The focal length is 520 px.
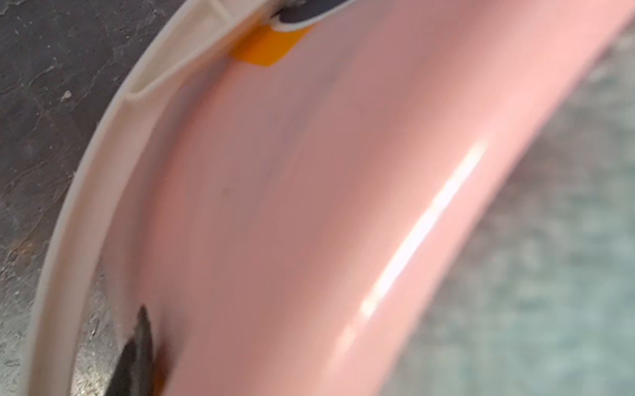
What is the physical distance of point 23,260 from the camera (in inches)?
8.37

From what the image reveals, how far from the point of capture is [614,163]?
5.9 centimetres

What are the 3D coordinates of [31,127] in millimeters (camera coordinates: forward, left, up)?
(210, 127, 28)

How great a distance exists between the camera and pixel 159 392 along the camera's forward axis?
0.281 ft

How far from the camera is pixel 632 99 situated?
0.058 meters

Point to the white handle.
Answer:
(77, 239)

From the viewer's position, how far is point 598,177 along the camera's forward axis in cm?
5.9

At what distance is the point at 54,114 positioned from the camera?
0.704ft

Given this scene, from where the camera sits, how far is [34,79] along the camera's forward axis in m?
0.208

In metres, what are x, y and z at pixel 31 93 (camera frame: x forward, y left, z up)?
(0.208, 0.127, 0.042)

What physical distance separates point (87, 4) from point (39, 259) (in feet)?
0.369

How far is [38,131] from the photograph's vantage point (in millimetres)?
211
